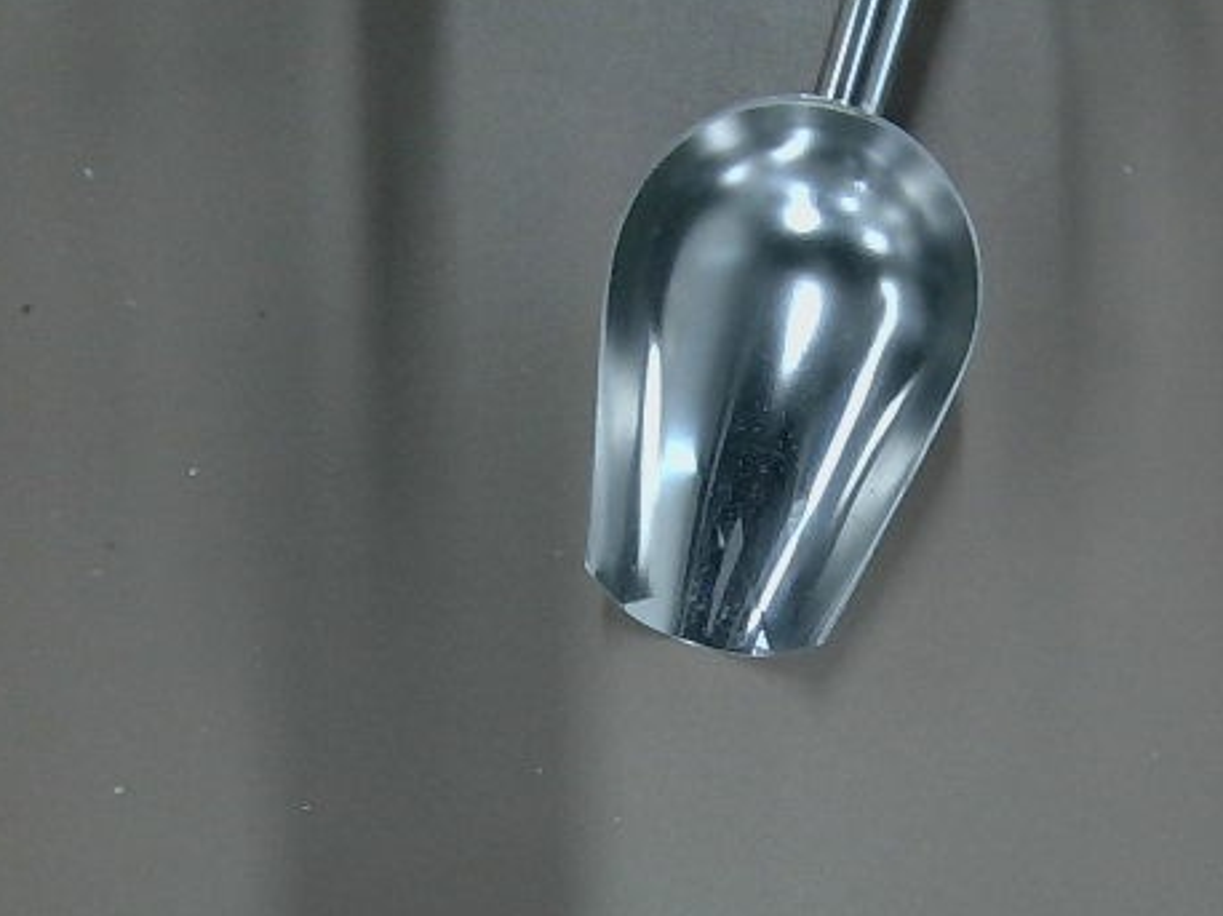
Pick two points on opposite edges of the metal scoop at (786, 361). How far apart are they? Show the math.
Physical span ≈ 14.7 cm
Edges: (758, 654), (812, 93)
Span in pixels = √((812 - 758)² + (654 - 93)²) = 564 px
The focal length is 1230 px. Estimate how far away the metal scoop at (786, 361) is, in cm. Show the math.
Distance = focal length · physical span / span in pixels = 1230 · 14.7 / 564 = 32.1 cm
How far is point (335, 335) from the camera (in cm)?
36.1
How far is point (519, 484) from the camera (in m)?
0.36
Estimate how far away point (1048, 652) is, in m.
0.36
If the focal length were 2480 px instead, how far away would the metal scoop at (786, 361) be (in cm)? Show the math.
Distance = focal length · physical span / span in pixels = 2480 · 14.7 / 564 = 64.6 cm
